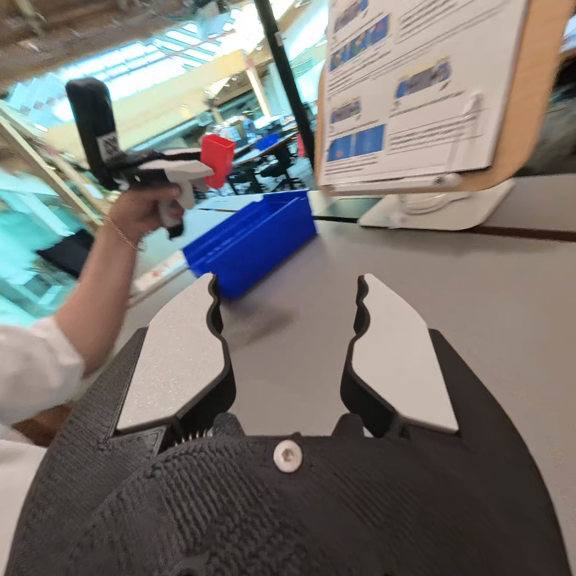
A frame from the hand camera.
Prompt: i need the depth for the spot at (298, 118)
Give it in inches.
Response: Roughly 33 in.

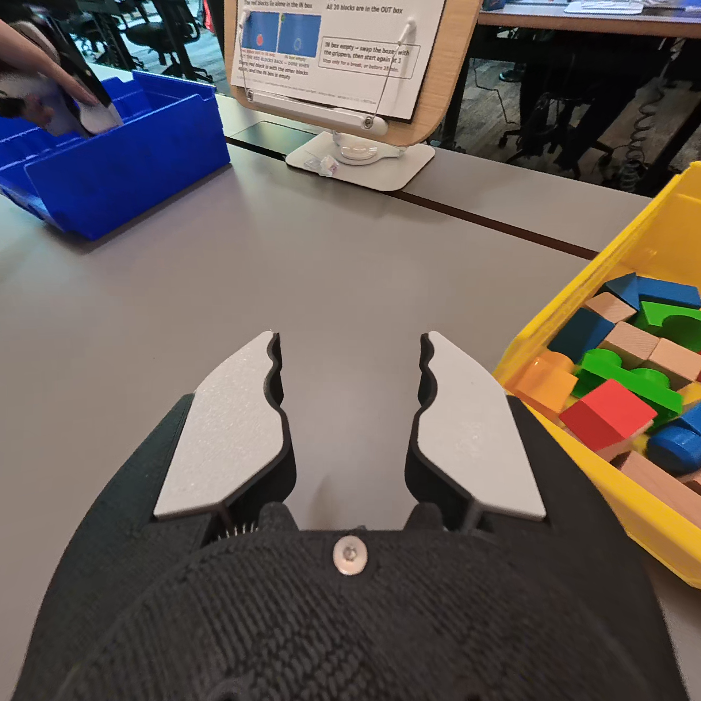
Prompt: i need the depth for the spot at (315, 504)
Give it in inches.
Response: Roughly 8 in.

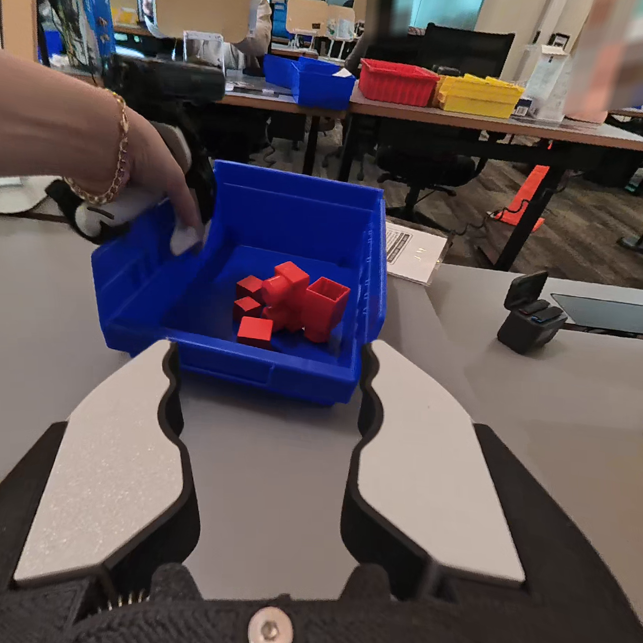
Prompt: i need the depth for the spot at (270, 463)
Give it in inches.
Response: Roughly 11 in.

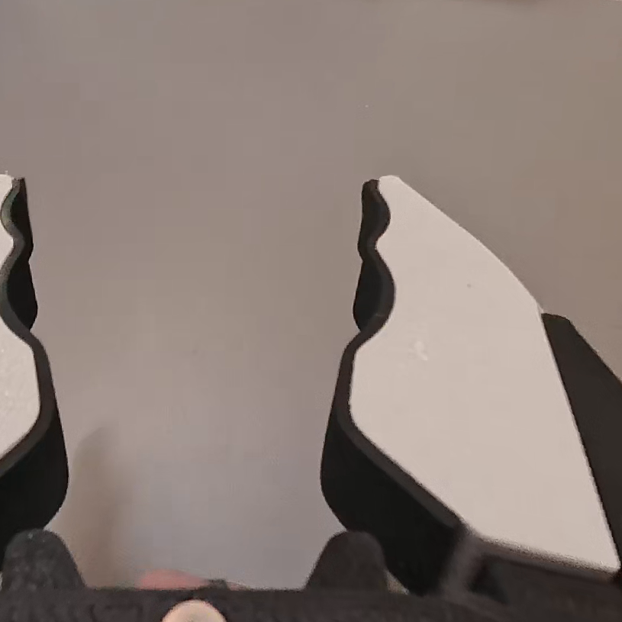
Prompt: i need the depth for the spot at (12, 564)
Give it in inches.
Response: Roughly 2 in.

